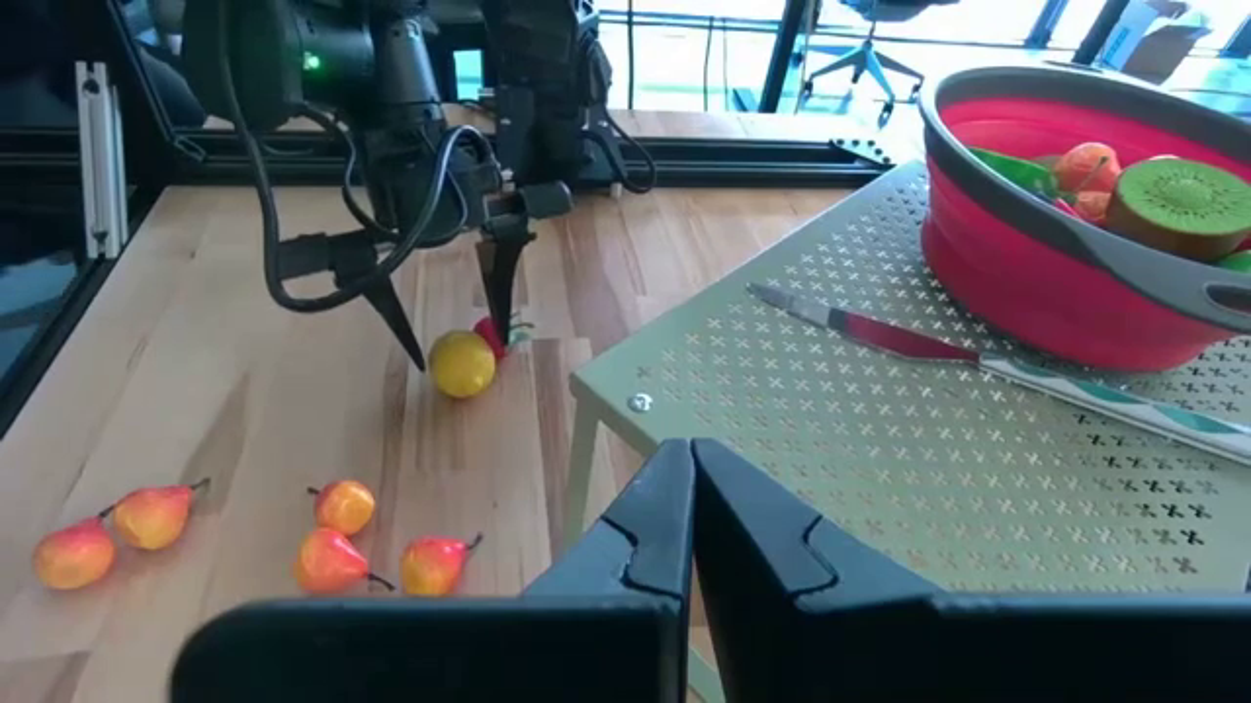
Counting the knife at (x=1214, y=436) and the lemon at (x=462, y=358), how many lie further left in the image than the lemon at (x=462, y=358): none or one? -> None.
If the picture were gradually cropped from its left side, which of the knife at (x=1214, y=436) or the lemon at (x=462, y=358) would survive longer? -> The knife.
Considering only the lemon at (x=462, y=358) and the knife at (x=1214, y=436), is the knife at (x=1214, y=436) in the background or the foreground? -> The foreground.
